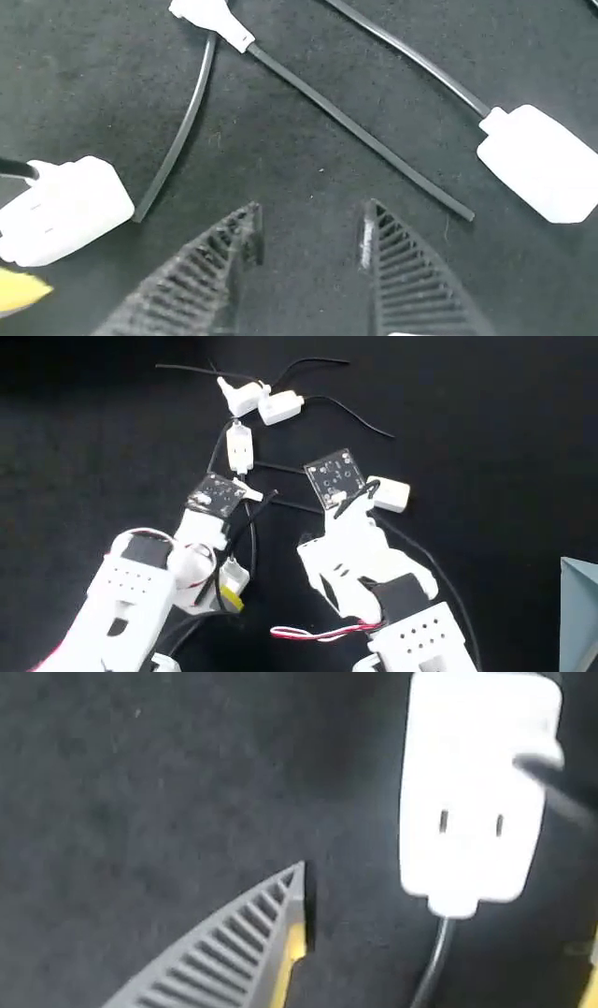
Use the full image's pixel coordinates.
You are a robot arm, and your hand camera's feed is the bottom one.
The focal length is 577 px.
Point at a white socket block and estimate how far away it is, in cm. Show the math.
Position in the image: (476, 793)
Endpoints: (401, 786), (543, 799)
Apparent size = sqrt((543 - 401)^2 + (799 - 786)^2) = 143 px
Physical size: about 3.0 cm
Depth = focal length * physical size / apparent size = 577 * 3.0 / 143 = 12.1 cm
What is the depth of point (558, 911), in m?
0.151
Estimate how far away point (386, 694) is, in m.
0.137
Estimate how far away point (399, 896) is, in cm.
15.2
